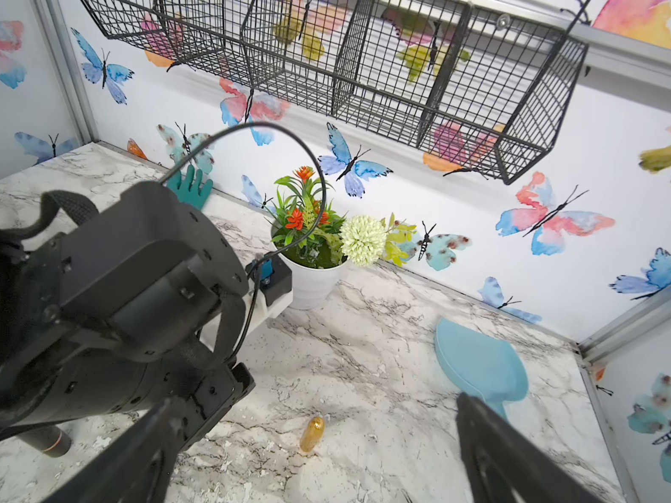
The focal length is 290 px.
How far off are the gripper fingertips from the plant pot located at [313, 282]? [cm] Tell me briefly.
I'd put it at 30.4cm.

